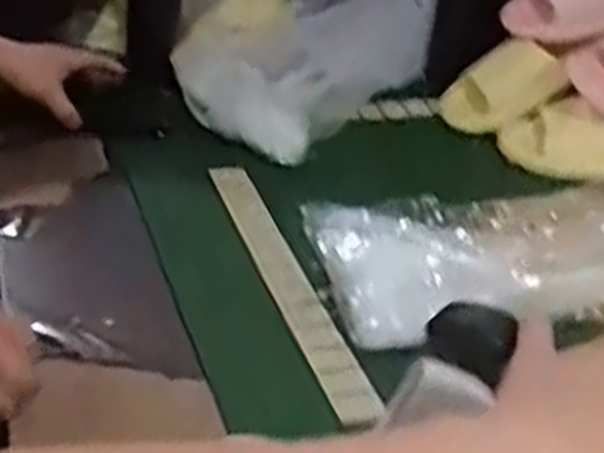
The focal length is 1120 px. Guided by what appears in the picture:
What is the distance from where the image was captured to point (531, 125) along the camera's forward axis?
1319mm

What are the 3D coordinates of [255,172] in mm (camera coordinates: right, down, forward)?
(-54, -62, 1275)

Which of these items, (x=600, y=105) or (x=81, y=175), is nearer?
(x=81, y=175)

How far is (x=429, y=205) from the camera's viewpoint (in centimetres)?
113.9

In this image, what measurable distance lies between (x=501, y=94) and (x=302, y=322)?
544 millimetres

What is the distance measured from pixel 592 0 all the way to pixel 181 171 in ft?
1.721

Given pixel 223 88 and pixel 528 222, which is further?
pixel 223 88

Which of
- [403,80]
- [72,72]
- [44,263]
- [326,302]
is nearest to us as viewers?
[326,302]

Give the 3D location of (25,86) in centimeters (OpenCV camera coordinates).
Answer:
(-29.9, -15.2, 118.6)

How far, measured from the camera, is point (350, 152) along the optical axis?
1288mm

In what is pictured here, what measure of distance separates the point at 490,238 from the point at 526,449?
29.21 inches

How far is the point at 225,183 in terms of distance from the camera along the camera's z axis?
1117 mm

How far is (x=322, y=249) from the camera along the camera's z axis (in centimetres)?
99.6

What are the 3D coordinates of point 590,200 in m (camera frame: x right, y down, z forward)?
(0.296, -0.027, 1.185)

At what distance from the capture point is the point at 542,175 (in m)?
1.255

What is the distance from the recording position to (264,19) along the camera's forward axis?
4.352 feet

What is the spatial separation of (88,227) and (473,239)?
375mm

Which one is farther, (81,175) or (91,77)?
(91,77)

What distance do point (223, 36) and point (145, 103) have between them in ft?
0.401

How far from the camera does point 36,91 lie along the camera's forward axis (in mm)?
1161

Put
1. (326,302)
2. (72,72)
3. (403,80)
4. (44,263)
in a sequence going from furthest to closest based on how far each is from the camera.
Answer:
(403,80) > (72,72) > (44,263) > (326,302)

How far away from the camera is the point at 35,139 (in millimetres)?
1292

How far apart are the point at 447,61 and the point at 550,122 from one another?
0.344m
